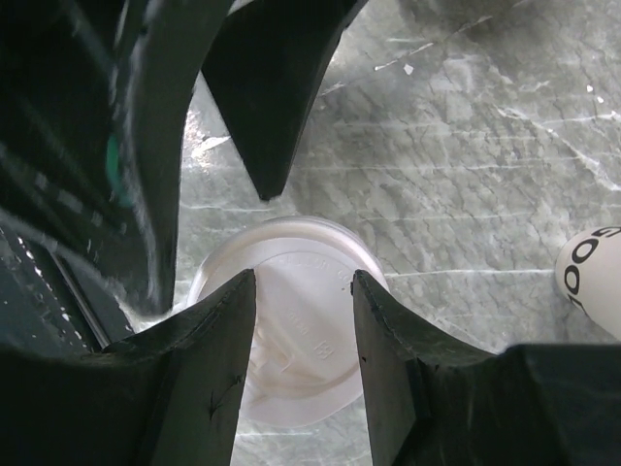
measured fingertip distance to the white lid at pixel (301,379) - 0.04 meters
